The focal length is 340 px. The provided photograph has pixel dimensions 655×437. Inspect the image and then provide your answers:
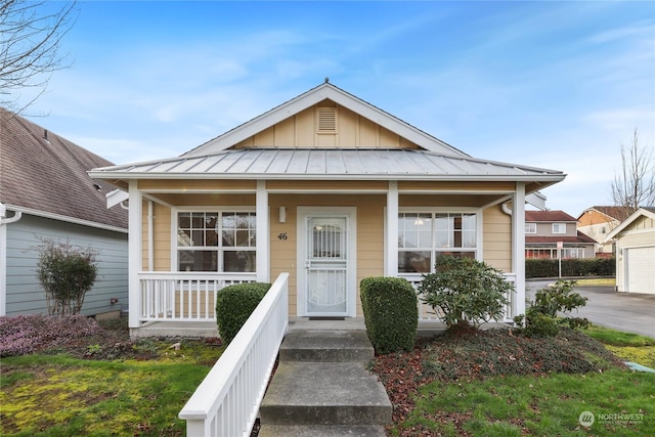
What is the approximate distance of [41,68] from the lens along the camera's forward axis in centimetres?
450

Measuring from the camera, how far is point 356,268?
7211 mm

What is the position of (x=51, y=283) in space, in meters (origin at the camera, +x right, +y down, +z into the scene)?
(-5.88, 1.40, 7.32)

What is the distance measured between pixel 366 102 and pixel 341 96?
1.91 feet

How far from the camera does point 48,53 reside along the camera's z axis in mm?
4516

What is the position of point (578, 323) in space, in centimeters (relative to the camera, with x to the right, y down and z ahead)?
(452, 190, 618)

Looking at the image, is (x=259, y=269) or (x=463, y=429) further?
(x=259, y=269)

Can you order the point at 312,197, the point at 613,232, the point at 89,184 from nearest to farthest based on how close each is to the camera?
1. the point at 312,197
2. the point at 89,184
3. the point at 613,232

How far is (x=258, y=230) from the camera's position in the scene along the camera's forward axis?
19.8ft

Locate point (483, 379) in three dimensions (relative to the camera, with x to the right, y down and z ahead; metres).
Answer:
(1.97, 2.03, 4.34)

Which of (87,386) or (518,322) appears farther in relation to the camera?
(518,322)

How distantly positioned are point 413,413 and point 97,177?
5.99 metres

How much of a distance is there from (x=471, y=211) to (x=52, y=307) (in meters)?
9.57

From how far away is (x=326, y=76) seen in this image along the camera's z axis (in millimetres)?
7652

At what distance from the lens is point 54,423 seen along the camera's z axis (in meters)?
3.36

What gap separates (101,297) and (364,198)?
26.8 feet

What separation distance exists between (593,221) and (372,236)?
45968 mm

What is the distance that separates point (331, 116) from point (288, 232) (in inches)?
113

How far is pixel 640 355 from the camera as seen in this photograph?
6.01 m

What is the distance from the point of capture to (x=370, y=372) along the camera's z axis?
441 centimetres

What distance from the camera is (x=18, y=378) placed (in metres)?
4.35

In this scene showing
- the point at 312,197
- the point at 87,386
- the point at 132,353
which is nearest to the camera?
the point at 87,386

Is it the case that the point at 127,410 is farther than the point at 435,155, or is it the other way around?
the point at 435,155
